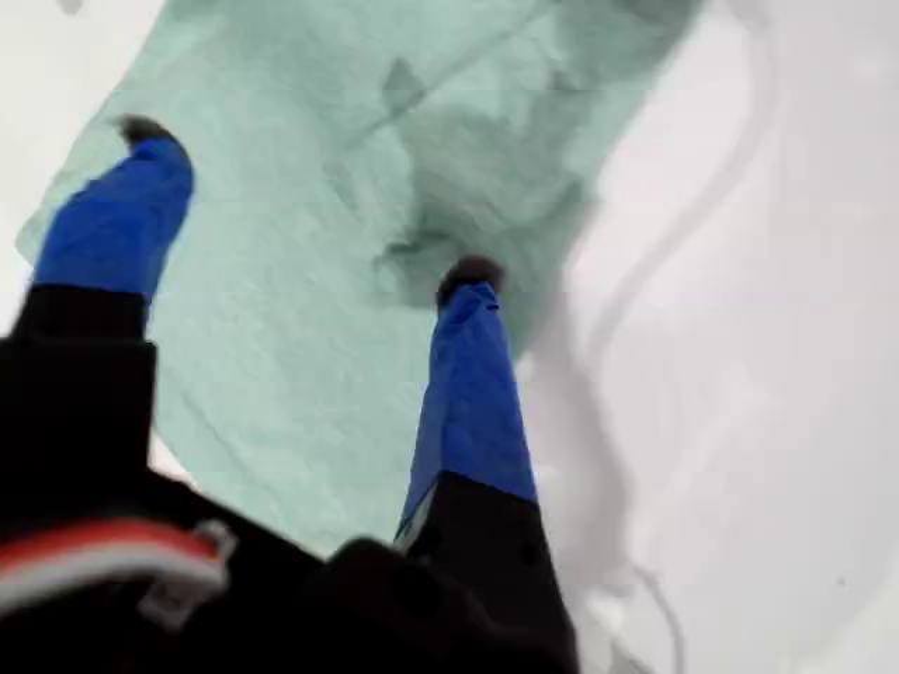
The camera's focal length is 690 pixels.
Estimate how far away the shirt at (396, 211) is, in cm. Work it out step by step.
Actual size ≈ 28.3 cm
Edges: (139, 53), (541, 301)
Size in pixels = sqrt((541 - 139)^2 + (301 - 53)^2) = 472 px
Distance from the camera = focal length * actual size / size in pixels = 690 * 28.3 / 472 = 41.4 cm
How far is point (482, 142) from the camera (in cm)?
35.5
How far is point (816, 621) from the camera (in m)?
0.343
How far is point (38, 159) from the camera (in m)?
0.457
